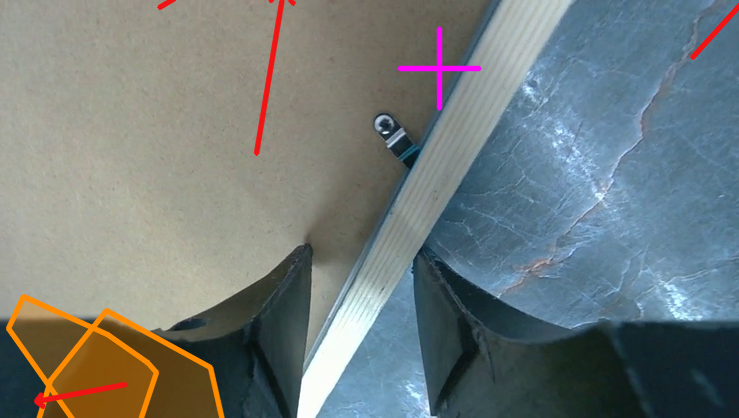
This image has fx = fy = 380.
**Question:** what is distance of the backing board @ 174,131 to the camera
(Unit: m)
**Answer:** 0.152 metres, roughly.

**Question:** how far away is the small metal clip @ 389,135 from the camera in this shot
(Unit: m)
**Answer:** Maybe 0.133 metres.

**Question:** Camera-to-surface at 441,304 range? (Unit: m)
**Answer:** About 0.093 metres.

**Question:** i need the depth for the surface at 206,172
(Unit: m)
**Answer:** 0.157 metres, roughly.

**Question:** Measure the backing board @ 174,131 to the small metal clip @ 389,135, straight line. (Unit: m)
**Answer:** 0.088 metres

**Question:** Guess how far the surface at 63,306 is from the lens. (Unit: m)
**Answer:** It's roughly 0.222 metres from the lens.

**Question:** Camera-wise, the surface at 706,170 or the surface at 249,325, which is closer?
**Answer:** The surface at 249,325.

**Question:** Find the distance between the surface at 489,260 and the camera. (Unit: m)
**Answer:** I'd estimate 0.146 metres.

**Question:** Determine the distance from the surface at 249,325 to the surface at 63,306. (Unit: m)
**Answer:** 0.222 metres or so.

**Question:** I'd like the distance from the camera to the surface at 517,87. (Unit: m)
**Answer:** Depth: 0.113 metres.

